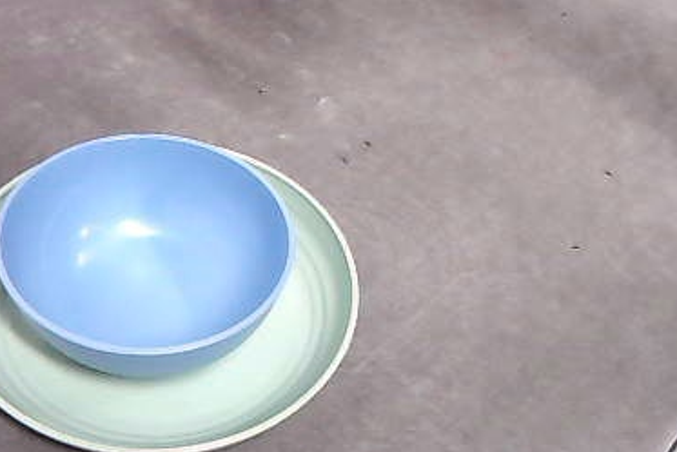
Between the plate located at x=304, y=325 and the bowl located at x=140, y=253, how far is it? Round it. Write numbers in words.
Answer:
Four inches.
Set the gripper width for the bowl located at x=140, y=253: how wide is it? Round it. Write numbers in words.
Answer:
Five inches.
